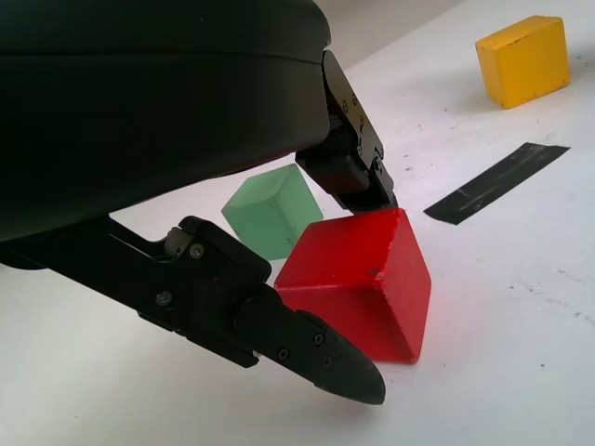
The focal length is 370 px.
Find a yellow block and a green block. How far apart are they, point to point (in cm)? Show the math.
Yellow block: at (523, 58), depth: about 25.2 cm
Green block: at (273, 206), depth: about 23.0 cm
Difference in the image plane: about 20.2 cm
Depth difference = 25.2 - 23.0 = 2.2 cm
Distance = sqrt(difference in the image plane^2 + depth difference^2) = sqrt(20.2^2 + 2.2^2) = 20.3 cm
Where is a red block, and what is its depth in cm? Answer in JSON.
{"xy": [370, 259], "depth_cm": 12.7}
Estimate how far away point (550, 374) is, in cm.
11.7
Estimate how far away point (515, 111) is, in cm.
26.5
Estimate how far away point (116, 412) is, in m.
0.204
